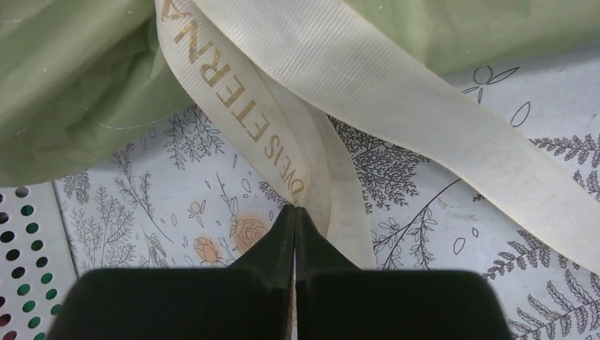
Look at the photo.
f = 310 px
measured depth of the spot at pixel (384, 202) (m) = 0.144
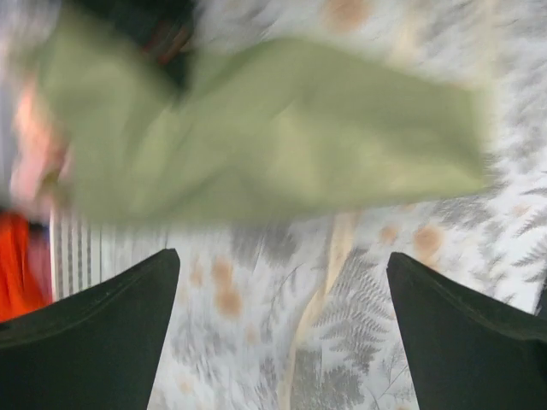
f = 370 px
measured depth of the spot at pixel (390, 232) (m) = 0.391
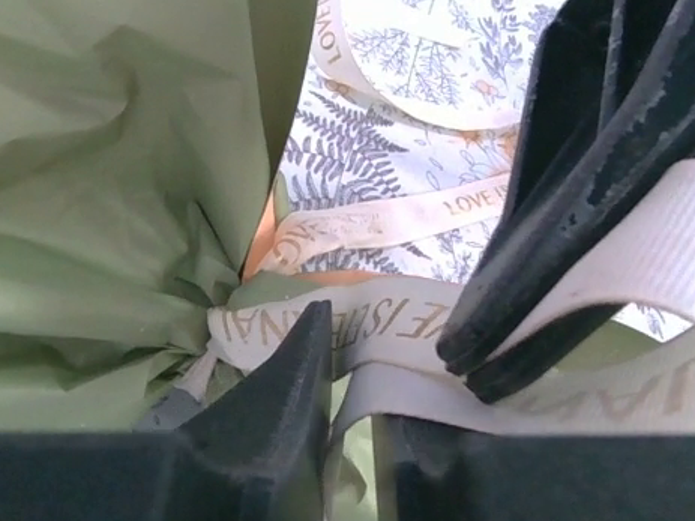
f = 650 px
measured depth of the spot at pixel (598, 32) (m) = 0.124
